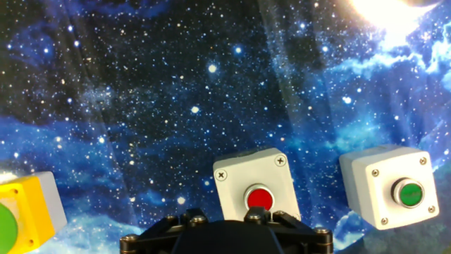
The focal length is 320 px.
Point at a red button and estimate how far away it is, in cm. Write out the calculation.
Pixel: (261, 198)
Edges: (248, 197), (273, 200)
Size in the image = sqrt((273 - 248)^2 + (200 - 197)^2) = 25 px
True size: about 2.4 cm
Distance = focal length * true size / size in the image = 320 * 2.4 / 25 = 30.7 cm
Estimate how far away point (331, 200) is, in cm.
40.6
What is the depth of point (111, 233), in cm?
39.4
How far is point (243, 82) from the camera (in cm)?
38.8
